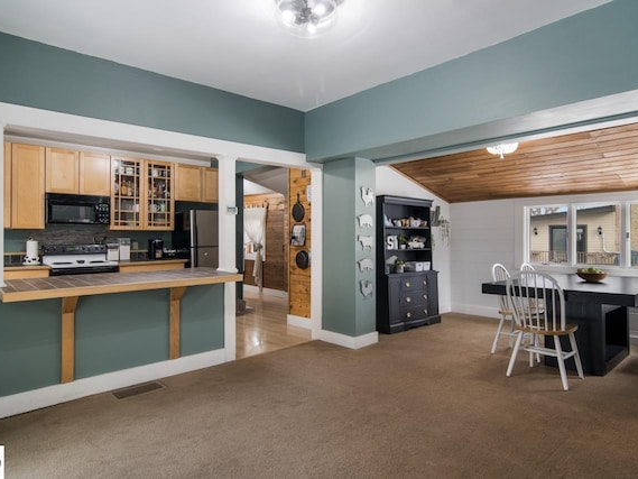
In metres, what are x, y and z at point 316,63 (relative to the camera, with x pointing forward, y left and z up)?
(3.33, 0.02, 1.42)

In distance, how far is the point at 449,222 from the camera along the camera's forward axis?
261 inches

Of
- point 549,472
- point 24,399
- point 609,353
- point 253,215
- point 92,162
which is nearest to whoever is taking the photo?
point 549,472

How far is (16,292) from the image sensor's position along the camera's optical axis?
2609mm

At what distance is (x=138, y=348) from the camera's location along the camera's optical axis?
139 inches

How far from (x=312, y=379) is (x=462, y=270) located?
12.7 feet

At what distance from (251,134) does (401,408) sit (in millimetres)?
2891

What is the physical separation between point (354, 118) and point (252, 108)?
1040mm

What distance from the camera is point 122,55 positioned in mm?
3227

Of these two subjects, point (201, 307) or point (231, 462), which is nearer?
point (231, 462)

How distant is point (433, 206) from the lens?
6301 millimetres

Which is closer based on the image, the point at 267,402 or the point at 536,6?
the point at 536,6

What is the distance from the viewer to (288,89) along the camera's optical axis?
154 inches

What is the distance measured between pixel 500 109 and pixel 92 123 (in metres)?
3.09

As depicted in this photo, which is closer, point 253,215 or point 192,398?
point 192,398

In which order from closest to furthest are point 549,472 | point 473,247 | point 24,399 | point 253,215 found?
point 549,472
point 24,399
point 473,247
point 253,215

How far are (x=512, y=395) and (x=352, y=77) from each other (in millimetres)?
2933

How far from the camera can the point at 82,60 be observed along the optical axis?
3203 millimetres

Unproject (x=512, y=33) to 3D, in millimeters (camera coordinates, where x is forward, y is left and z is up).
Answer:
(2849, -1351, 1436)

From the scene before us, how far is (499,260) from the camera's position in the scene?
20.0 feet

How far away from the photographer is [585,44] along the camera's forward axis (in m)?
2.58

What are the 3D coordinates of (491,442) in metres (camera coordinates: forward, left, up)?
(2.44, -1.03, -1.21)

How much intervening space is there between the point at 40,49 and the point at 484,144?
11.8 feet
